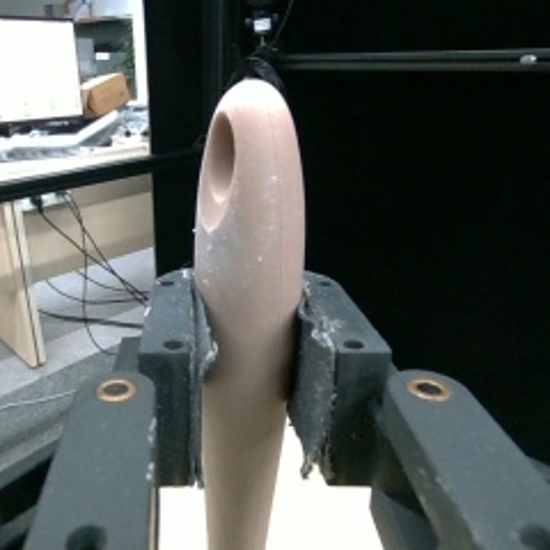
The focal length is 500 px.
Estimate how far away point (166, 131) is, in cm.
140.5
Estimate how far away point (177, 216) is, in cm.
152.6
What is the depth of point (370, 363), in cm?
7.9
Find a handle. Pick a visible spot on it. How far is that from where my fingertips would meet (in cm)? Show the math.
Where the fingertips would meet: pixel (244, 308), depth ≈ 11.4 cm
Handle: pixel (248, 230), depth ≈ 9.0 cm
Ahead = object depth - fingertip depth = 9.0 - 11.4 = -2.4 cm
Right of the fingertips ≈ -0.1 cm
Down from the fingertips ≈ -1.6 cm
Straight-line distance = sqrt(ahead^2 + right^2 + down^2) = sqrt((-2.4)^2 + (-0.1)^2 + (-1.6)^2) = 2.9 cm
